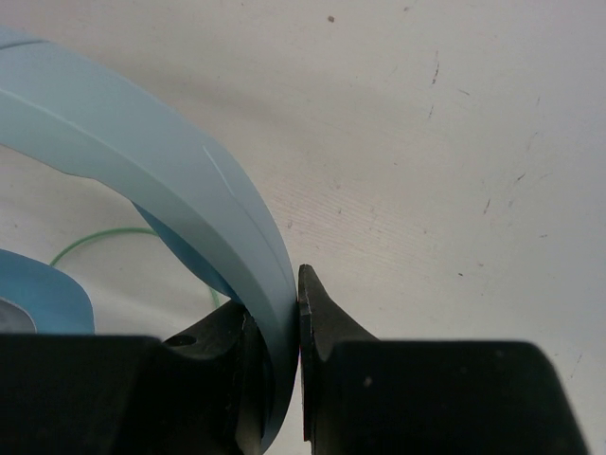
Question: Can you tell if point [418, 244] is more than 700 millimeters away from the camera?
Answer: Nope

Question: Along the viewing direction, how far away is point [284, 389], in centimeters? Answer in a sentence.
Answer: In camera coordinates, point [284, 389] has a depth of 10.6 centimeters.

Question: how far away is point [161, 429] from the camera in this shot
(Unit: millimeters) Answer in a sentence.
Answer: Point [161, 429] appears at a camera distance of 41 millimeters.

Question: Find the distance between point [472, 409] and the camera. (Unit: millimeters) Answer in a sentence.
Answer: Relative to the camera, point [472, 409] sits at a depth of 31 millimeters.

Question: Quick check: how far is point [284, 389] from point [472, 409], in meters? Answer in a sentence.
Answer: A straight line from point [284, 389] to point [472, 409] would be 0.083 meters long.

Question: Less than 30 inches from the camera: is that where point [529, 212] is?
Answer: Yep

